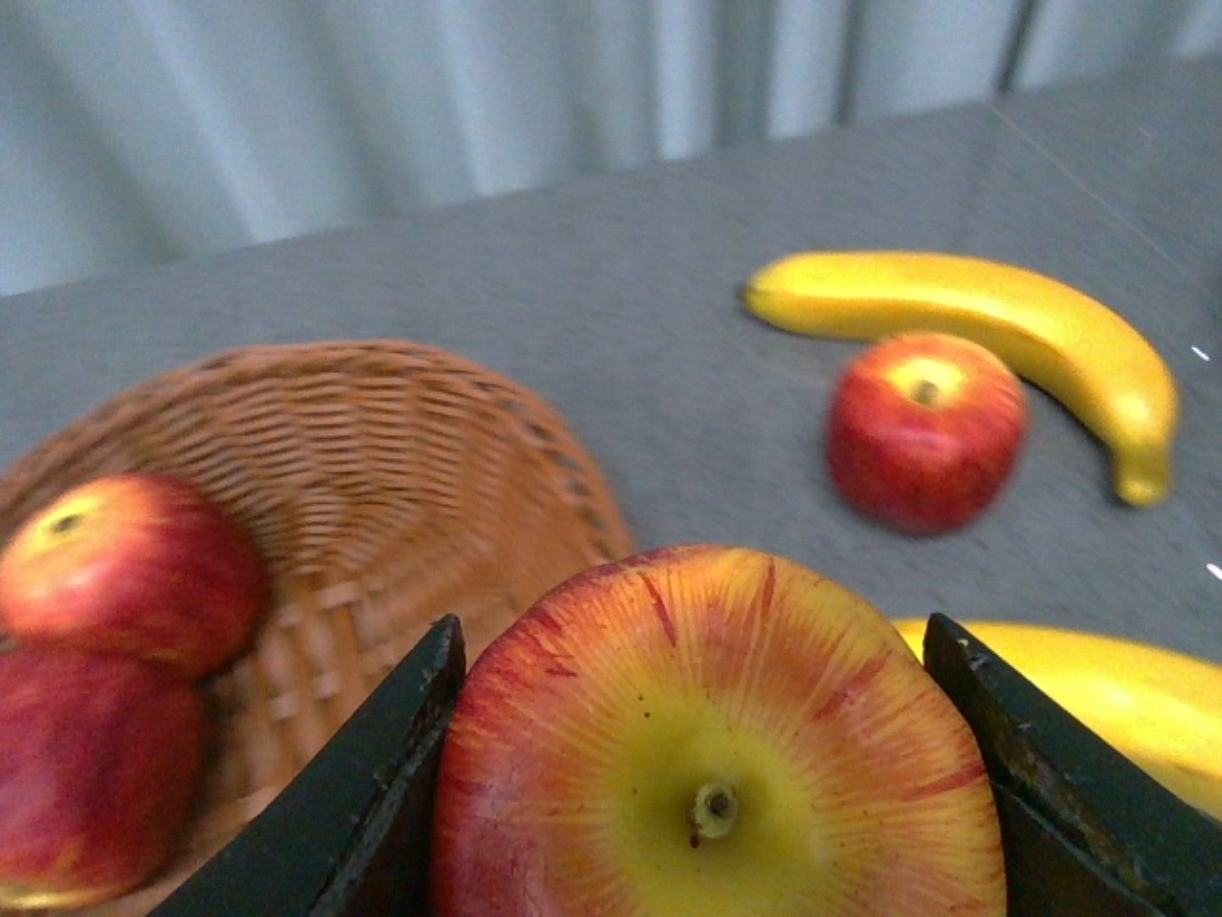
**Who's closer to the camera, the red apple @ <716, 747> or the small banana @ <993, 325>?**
The red apple.

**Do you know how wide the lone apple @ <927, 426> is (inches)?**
2.6in.

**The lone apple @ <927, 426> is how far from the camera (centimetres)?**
25.6cm.

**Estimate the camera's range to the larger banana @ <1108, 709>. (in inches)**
8.5in.

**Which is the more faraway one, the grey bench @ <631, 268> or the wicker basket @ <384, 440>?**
The grey bench.

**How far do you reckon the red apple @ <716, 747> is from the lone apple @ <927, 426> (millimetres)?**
208mm.

